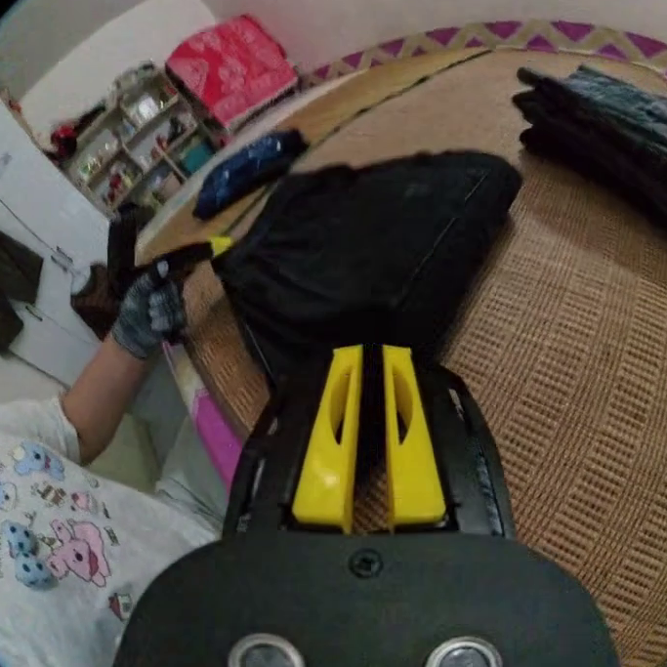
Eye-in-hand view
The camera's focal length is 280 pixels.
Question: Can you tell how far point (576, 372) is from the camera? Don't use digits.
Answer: Fifteen centimetres

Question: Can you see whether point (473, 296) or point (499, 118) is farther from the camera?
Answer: Point (499, 118)

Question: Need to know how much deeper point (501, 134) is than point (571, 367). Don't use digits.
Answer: Twenty-two centimetres

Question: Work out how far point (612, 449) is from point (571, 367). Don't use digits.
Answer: Seven centimetres

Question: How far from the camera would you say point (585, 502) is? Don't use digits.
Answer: Ten centimetres

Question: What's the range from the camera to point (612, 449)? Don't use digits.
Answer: Eleven centimetres

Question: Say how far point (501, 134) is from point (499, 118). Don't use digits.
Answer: Ten centimetres

